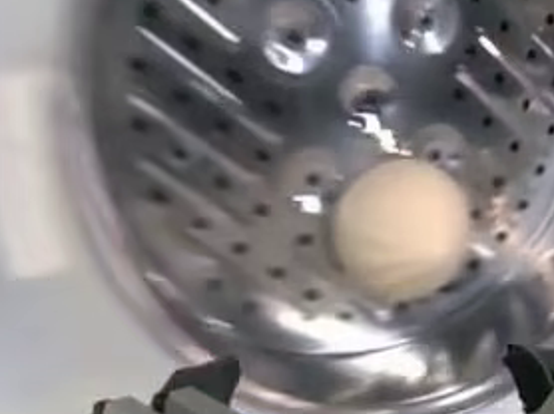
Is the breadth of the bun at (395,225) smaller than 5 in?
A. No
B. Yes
B.
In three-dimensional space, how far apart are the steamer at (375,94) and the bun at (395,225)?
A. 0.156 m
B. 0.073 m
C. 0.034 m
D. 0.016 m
B.
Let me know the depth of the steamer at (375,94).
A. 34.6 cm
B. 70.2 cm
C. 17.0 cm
A.
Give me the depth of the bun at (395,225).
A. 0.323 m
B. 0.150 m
A.
